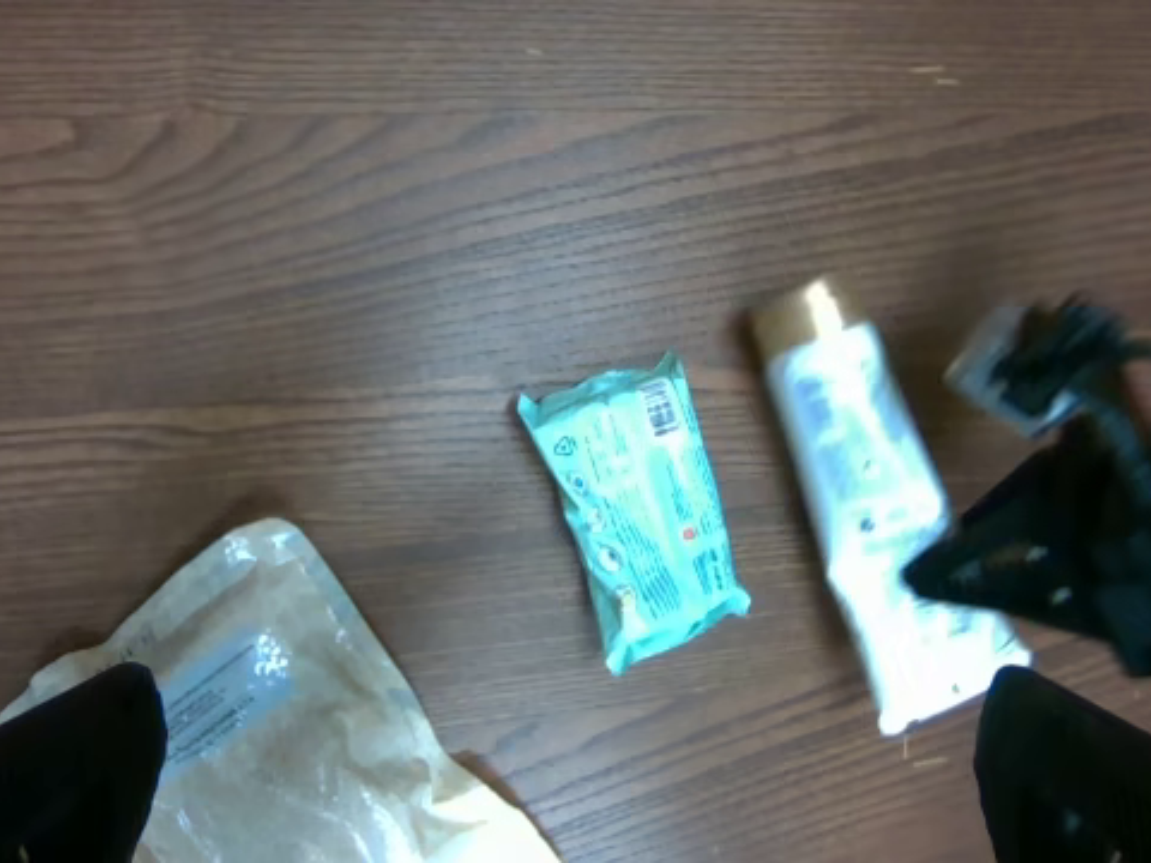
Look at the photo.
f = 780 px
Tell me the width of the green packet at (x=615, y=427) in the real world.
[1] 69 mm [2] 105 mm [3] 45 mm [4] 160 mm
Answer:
1
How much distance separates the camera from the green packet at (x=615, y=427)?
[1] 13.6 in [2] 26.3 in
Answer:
1
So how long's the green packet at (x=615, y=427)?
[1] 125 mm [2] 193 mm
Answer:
1
